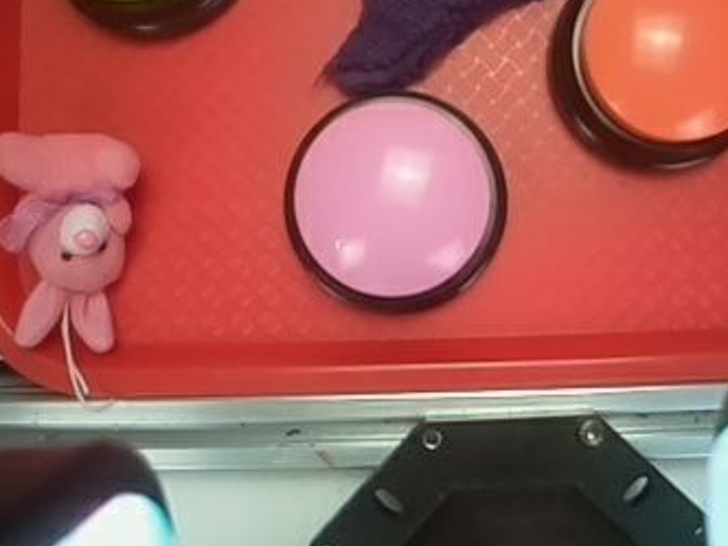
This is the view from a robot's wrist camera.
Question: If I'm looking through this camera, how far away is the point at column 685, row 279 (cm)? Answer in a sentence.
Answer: From where the picture was taken, the point at column 685, row 279 is about 27 cm away.

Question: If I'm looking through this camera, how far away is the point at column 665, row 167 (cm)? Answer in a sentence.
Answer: The camera sees the point at column 665, row 167 at a depth of 26 cm.

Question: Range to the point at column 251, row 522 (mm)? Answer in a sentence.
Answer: The point at column 251, row 522 has a depth from the camera of 294 mm.

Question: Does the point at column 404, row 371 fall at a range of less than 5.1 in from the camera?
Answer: no

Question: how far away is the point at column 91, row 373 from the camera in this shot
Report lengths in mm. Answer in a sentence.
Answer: The estimated depth of the point at column 91, row 373 from the camera is 287 mm.

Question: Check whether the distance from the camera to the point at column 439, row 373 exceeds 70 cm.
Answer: no

